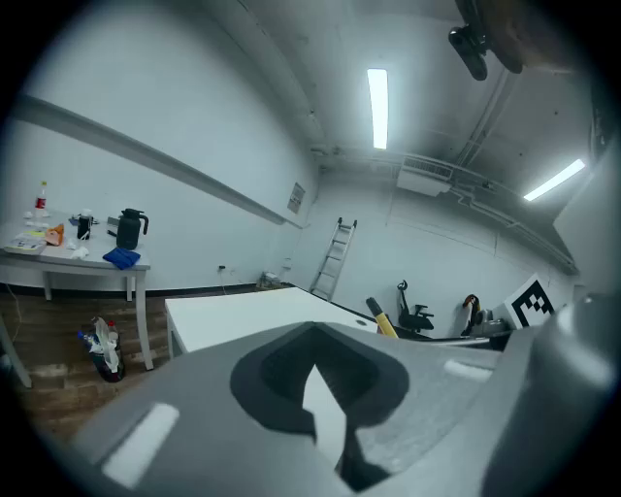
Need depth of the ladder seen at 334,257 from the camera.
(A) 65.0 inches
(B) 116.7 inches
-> B
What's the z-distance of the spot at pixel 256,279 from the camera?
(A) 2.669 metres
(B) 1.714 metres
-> A
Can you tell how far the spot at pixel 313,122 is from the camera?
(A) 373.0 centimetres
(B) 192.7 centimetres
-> B
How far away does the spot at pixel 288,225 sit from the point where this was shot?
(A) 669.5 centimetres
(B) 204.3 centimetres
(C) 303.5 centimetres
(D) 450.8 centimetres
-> C
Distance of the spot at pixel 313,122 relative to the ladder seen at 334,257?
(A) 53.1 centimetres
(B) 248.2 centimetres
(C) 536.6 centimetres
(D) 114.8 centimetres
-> B
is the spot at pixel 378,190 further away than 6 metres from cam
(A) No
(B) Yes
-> A
